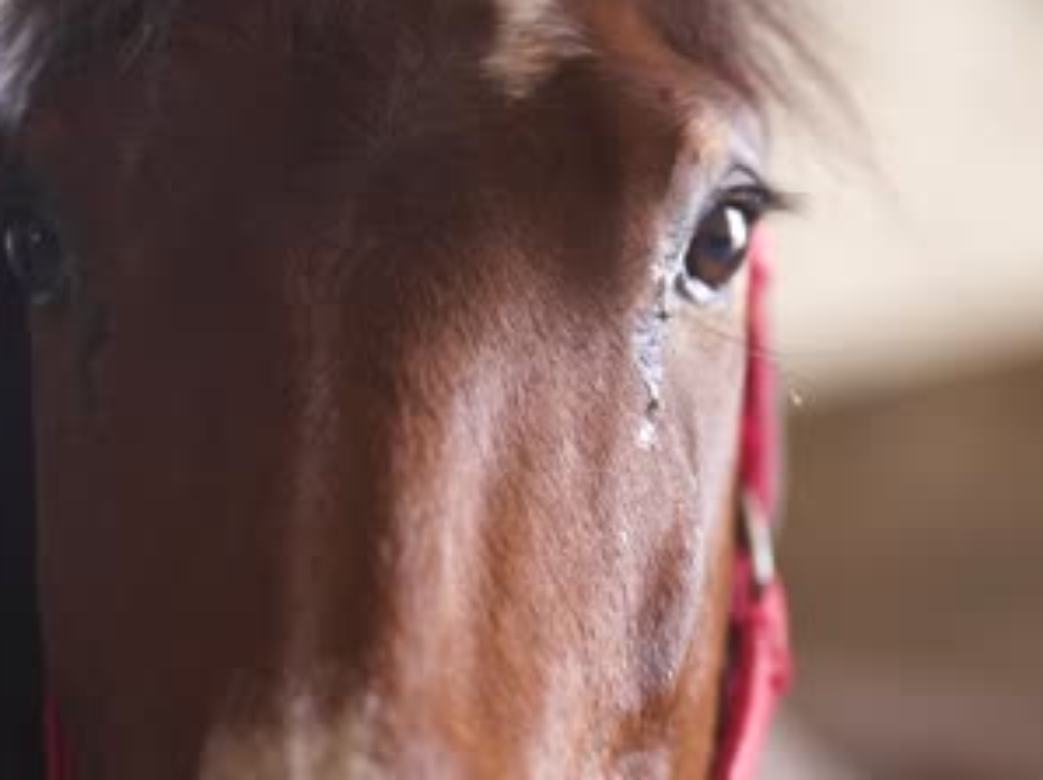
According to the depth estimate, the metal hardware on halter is 37.1 inches from the camera.
